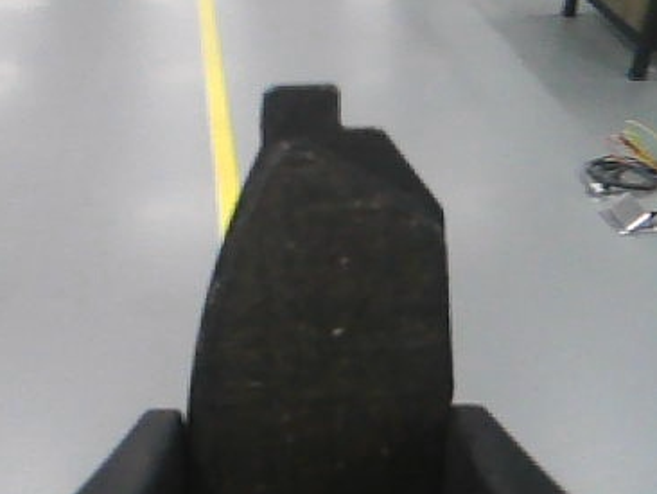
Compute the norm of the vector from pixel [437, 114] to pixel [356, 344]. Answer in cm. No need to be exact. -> Approximately 250 cm.
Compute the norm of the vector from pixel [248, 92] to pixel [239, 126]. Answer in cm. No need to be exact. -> Approximately 23 cm.
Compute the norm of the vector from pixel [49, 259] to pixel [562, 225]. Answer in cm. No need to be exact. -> Approximately 116 cm.
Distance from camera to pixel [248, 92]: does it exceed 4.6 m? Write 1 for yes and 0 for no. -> 0
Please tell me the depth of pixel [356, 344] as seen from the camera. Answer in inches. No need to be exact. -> Roughly 5 in from the viewpoint.
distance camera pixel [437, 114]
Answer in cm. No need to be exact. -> It's 257 cm away.
